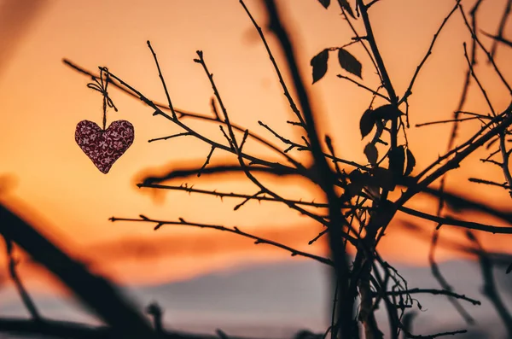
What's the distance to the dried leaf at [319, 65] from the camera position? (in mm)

934 mm

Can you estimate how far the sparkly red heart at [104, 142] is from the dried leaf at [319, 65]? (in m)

0.406 m

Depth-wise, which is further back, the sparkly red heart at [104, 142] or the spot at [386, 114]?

The sparkly red heart at [104, 142]

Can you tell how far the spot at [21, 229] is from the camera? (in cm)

58.9 cm

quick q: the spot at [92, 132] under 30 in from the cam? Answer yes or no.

No

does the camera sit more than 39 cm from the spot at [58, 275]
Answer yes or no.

Yes

